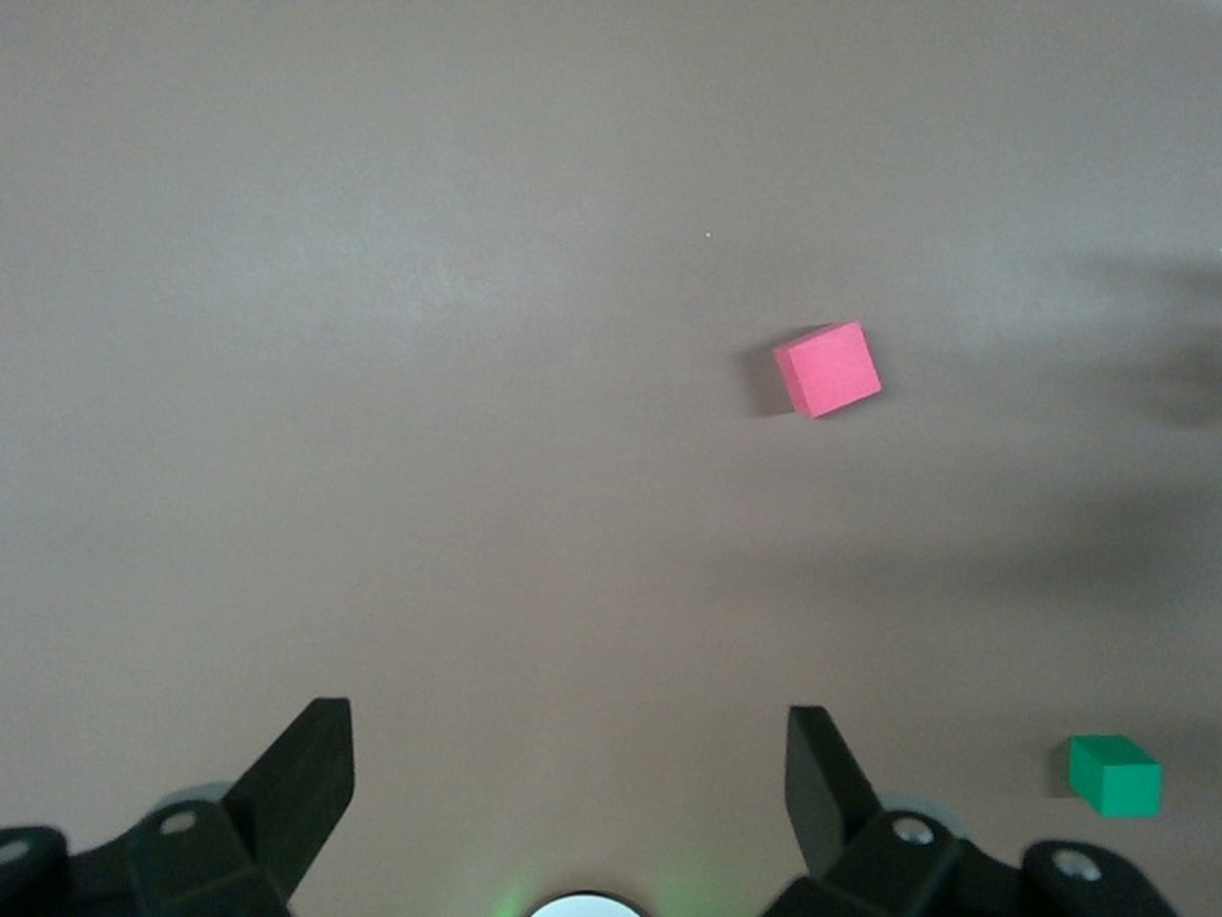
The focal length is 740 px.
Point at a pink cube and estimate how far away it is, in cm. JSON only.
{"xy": [829, 371], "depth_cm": 58.6}
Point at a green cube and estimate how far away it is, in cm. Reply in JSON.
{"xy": [1117, 778], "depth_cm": 65.2}
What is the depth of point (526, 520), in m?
0.666
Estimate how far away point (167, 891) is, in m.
0.088
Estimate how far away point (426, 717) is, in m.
0.698
